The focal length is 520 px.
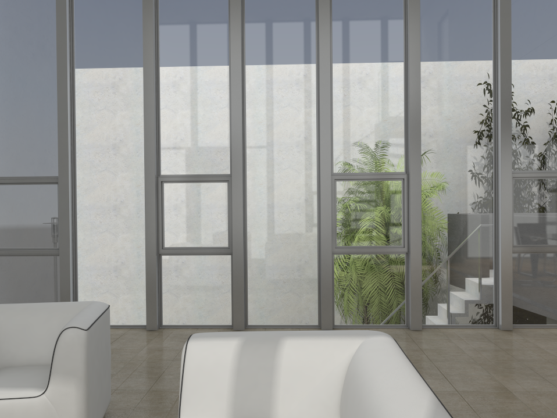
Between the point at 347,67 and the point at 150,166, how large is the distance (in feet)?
7.55

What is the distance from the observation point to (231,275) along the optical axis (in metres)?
5.45

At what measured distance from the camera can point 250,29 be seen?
5.43 m

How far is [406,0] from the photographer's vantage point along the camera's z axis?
5343 mm

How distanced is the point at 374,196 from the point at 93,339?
3.44 m

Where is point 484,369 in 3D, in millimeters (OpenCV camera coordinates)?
(1600, 1250, 4016)

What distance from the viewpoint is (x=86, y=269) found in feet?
18.1

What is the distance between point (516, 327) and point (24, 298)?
17.1 feet

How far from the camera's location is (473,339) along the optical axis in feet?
16.1

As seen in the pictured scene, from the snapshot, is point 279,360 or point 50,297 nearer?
point 279,360

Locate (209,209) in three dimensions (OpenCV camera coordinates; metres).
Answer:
(-0.74, 0.01, 5.46)

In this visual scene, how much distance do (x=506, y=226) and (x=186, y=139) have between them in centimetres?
341

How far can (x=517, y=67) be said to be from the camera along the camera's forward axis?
5345mm

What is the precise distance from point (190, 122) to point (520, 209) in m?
3.55

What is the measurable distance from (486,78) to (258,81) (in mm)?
2364

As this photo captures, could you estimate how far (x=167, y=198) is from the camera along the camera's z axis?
5476mm

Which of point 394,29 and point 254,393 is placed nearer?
point 254,393

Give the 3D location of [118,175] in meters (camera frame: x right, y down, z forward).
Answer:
(-1.70, -0.35, 5.49)

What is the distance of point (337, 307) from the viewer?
542 centimetres

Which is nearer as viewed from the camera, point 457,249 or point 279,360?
point 279,360

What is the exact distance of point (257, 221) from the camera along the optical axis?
5.44m
